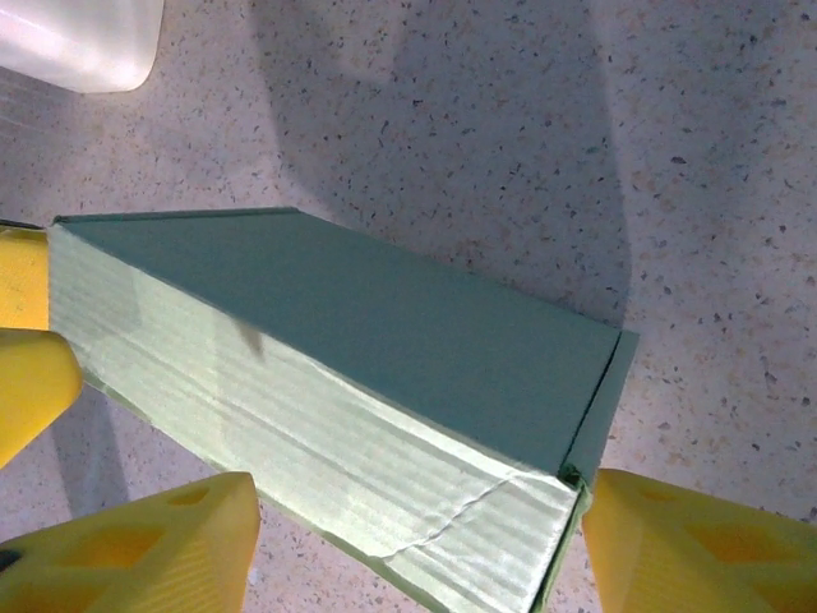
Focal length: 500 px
Distance from the jaw tips to the paper box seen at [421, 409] along the approach axis?
5 mm
Say whether I should move up or down, in my camera's view, to point at the paper box.
up
